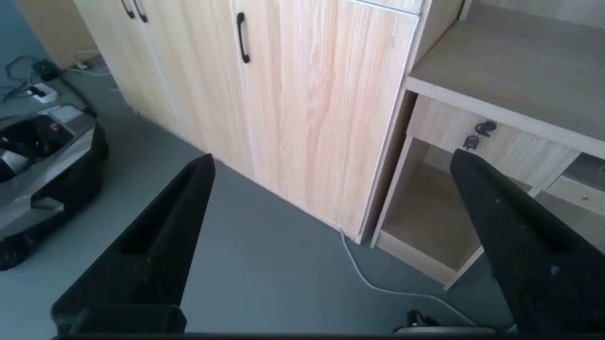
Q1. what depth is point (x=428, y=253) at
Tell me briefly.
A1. It's about 0.946 m away.

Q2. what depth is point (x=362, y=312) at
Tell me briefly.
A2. It's about 0.935 m away.

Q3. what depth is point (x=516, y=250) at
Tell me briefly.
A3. It's about 0.091 m away.

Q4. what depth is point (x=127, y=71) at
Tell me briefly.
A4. It's about 1.154 m away.

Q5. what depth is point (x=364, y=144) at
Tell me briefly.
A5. It's about 0.741 m away.

